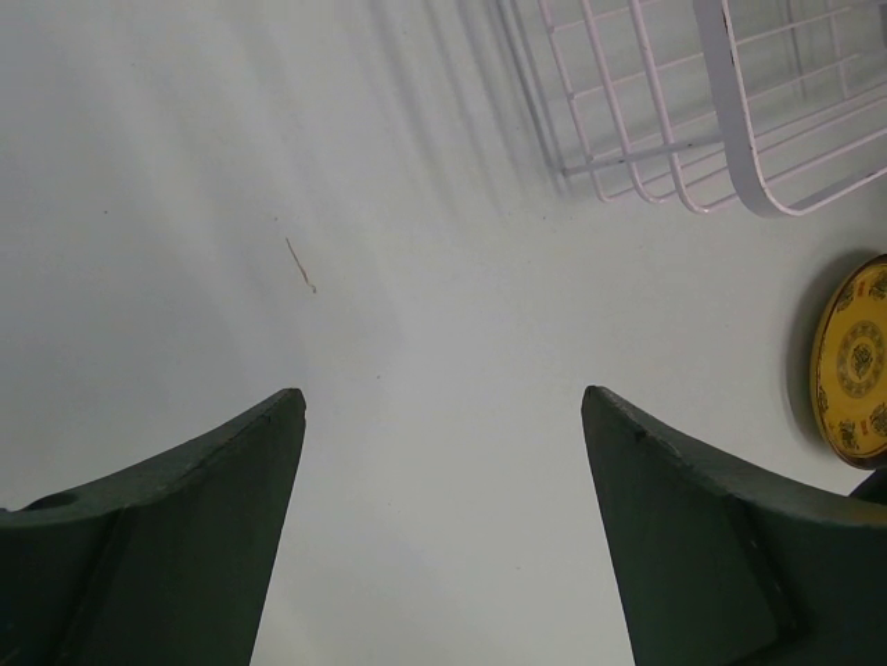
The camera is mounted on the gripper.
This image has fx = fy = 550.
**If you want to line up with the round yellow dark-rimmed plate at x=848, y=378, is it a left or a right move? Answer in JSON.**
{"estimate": "right"}

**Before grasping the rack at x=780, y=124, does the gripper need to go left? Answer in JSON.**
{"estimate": false}

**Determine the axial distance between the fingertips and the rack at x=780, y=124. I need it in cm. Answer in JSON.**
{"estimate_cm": 23.1}

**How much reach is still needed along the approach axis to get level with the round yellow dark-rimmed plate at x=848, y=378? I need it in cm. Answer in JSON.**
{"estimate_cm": 13.1}

